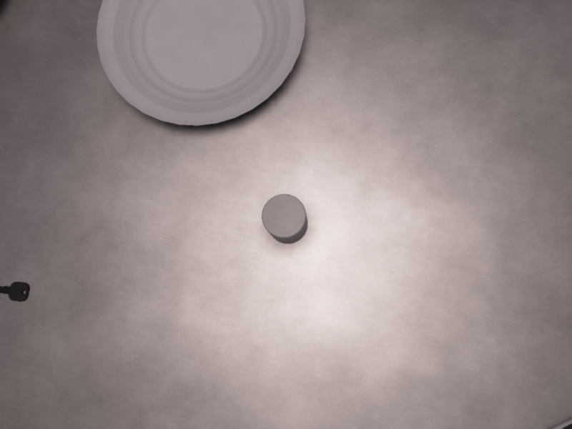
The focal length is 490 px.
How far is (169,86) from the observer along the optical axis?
482 mm

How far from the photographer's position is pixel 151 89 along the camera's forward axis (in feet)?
1.567

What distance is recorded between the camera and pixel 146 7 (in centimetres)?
49.7

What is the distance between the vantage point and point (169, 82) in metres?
0.484

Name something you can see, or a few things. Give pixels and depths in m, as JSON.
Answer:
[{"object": "cylinder", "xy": [285, 218], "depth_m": 0.408}, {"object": "key", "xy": [16, 291], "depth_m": 0.464}]

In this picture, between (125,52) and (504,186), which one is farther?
(125,52)

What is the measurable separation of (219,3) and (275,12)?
0.061 m

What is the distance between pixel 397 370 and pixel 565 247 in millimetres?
185

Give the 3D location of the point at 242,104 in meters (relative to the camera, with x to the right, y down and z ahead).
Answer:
(-0.041, -0.103, 0.460)

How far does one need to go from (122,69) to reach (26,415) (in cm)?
33.6

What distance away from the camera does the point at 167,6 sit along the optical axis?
49.9 cm

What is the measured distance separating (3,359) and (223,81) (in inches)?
13.19

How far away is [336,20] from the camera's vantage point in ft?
1.599

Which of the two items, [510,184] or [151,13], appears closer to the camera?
[510,184]

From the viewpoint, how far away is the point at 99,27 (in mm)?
480

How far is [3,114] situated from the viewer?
1.633 feet

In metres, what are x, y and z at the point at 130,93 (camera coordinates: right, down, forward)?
(-0.149, -0.116, 0.469)
